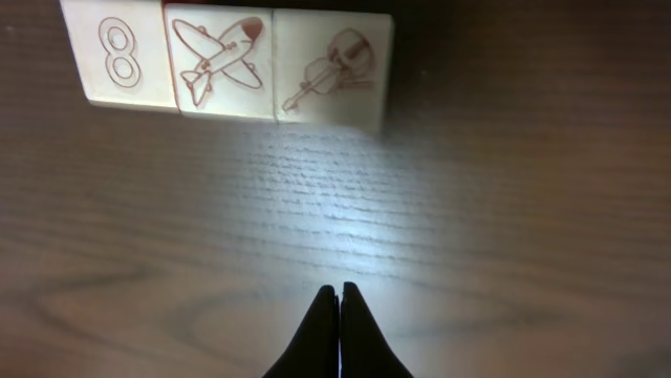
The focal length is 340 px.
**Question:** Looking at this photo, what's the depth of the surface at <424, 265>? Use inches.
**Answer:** Approximately 5.9 inches

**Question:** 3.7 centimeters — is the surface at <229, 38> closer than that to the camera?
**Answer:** Nope

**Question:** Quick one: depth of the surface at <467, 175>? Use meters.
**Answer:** Approximately 0.130 meters

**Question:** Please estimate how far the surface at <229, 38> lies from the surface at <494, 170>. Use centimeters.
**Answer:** Approximately 10.2 centimeters

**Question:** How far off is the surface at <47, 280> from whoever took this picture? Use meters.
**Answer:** Approximately 0.193 meters

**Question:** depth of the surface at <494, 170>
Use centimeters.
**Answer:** Approximately 12.8 centimeters

